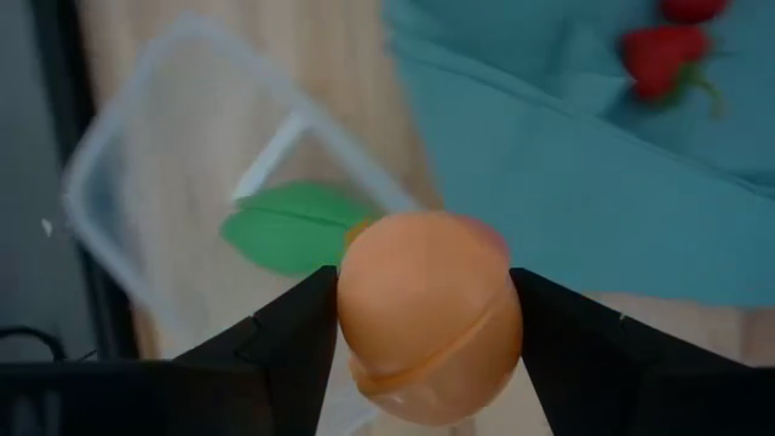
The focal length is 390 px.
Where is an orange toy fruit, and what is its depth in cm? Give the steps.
Pixel: (426, 317)
Opposite edges: (344, 337), (517, 298)
Size in the image = sqrt((517 - 344)^2 + (337 - 298)^2) = 177 px
True size: about 4.1 cm
Distance from the camera = focal length * true size / size in the image = 390 * 4.1 / 177 = 9.0 cm
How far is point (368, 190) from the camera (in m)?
0.232
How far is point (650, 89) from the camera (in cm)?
18.1
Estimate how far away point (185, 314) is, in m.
0.277
